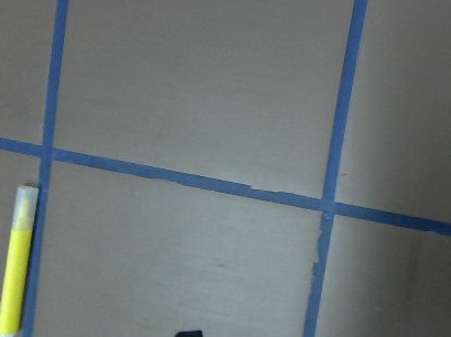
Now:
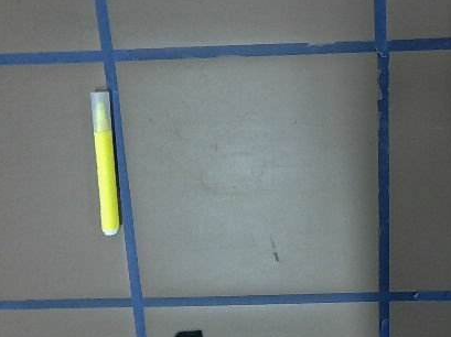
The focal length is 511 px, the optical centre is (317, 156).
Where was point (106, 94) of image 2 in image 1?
[35, 191]
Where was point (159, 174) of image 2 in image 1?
[69, 286]
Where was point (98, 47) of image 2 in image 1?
[39, 142]
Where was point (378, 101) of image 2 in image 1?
[314, 264]
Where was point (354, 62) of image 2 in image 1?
[296, 216]
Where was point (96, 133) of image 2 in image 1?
[13, 230]
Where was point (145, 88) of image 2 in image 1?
[75, 194]
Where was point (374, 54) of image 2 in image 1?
[318, 213]
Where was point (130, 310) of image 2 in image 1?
out of view
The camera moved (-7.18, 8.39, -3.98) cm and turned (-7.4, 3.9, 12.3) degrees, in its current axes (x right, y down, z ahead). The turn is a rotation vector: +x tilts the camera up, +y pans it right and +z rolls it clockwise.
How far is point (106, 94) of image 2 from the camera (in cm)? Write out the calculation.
Match in image 1: (35, 191)
Lens distortion: small
With the camera's turn undone = (35, 191) rotated by (7.4, -3.9, -12.3) degrees = (-2, 191)
Shift in x = -2 − 106 = -108 px
Pixels from centre = -2 − 317 = -319 px
Depth = (focal length × move right − pixels from centre × move ahead) ÷ shift = (511 × (-7.18) − (-319) × (-3.98)) ÷ (-108) = (-3668.98 − 1269.62) ÷ (-108) = -4938.6 ÷ (-108) = 45.7 cm
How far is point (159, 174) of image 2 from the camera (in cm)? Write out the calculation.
Match in image 1: (69, 286)
Lens distortion: small
With the camera's turn undone = (69, 286) rotated by (7.4, -3.9, -12.3) degrees = (60, 274)
Shift in y = 274 − 174 = 100 px
Pixels from centre = 274 − 156 = 118 px
Depth = (focal length × move down − pixels from centre × move ahead) ÷ shift = (511 × 8.39 − 118 × (-3.98)) ÷ 100 = (4287.29 − (-469.64)) ÷ 100 = 4756.93 ÷ 100 = 47.6 cm
